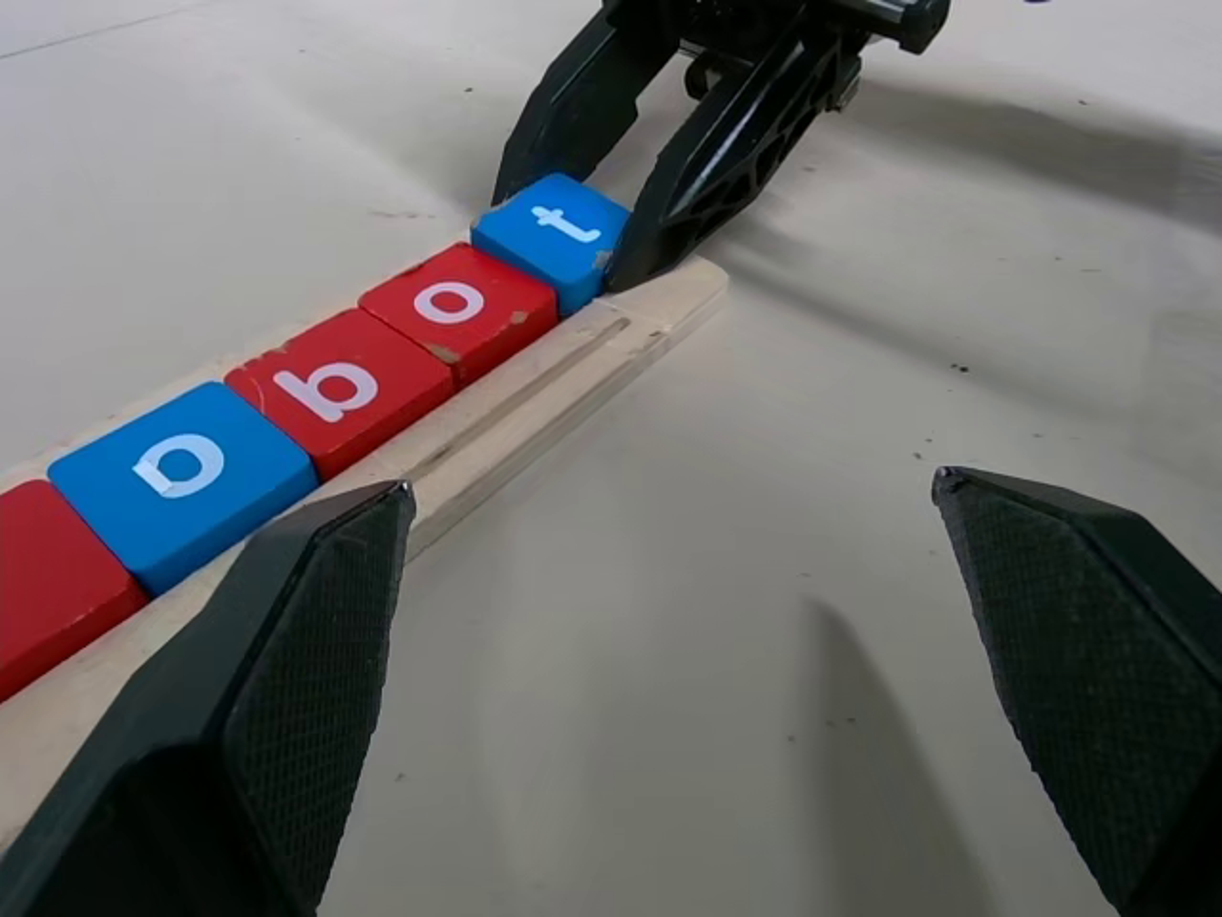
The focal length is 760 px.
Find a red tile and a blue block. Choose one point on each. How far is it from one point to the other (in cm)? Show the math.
Red tile: at (350, 383), depth ~ 13.9 cm
Blue block: at (172, 488), depth ~ 11.9 cm
Offset across the image ~ 2.9 cm
Depth offset = 13.9 - 11.9 = 2.0 cm
Distance = sqrt(offset across the image**2 + depth offset**2) = sqrt(2.9**2 + 2.0**2) = 3.5 cm
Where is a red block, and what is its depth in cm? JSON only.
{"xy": [468, 306], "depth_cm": 15.5}
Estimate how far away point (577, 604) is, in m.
0.12
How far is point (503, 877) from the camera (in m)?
0.09
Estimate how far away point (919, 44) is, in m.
0.16
